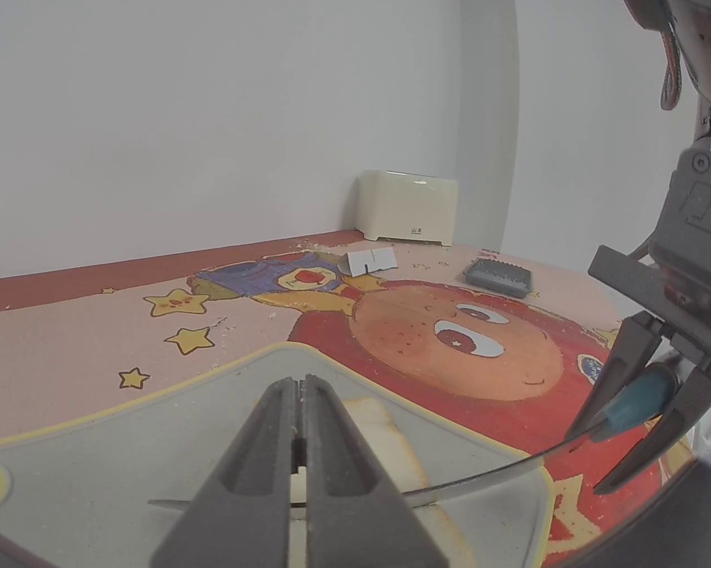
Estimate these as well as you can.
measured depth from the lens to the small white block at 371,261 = 17.3 inches
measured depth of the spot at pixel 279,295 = 12.5 inches
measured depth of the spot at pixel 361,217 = 27.7 inches
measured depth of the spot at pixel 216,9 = 11.1 inches
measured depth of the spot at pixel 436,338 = 11.0 inches
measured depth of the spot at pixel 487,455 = 6.0 inches
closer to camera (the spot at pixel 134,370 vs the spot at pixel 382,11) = The spot at pixel 134,370
